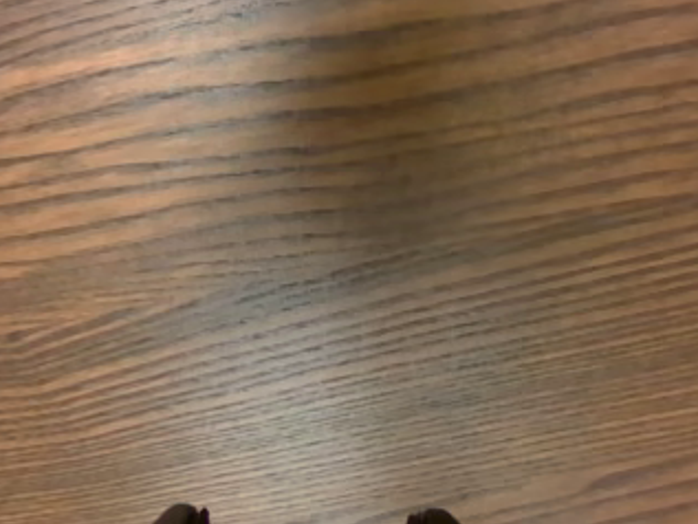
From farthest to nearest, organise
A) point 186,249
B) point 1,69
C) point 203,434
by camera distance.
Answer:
point 203,434
point 186,249
point 1,69

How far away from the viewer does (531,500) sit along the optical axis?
24.2 cm

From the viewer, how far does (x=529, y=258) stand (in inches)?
8.07

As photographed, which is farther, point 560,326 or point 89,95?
point 560,326

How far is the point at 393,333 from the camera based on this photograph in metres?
0.214

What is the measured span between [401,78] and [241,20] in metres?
0.042

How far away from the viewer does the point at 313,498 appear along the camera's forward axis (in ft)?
0.786

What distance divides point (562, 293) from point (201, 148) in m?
0.110

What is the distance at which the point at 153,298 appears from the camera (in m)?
0.206

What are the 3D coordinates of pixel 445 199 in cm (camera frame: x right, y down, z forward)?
(2.6, -1.7, 19.7)

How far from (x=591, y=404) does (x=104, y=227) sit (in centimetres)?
15.6

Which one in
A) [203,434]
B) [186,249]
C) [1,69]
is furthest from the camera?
[203,434]

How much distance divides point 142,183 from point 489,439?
0.439 ft

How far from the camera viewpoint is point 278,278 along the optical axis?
0.205 m

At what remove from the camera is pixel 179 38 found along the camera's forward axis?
0.177 meters

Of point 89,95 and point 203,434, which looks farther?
point 203,434

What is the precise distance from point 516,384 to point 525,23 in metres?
0.106

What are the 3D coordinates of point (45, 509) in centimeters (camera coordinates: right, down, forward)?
(-10.6, 8.6, 23.9)

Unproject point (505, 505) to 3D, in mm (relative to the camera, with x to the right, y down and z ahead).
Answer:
(53, 82, 243)

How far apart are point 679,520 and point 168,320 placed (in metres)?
0.184

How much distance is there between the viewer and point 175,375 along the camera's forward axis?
218mm

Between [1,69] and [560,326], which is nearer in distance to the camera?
[1,69]

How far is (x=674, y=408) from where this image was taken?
0.228 metres
